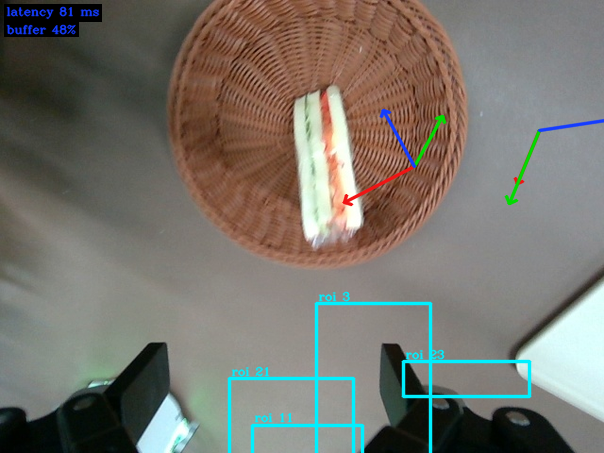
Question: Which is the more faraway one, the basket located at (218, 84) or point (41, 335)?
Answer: point (41, 335)

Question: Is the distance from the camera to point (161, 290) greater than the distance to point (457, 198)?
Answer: yes

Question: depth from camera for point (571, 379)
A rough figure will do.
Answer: 0.51 meters

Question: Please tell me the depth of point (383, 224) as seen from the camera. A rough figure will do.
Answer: 0.41 meters

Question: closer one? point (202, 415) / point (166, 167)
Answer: point (166, 167)

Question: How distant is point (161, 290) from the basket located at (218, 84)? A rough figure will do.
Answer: 0.30 meters

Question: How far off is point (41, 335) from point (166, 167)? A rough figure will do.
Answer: 0.39 meters

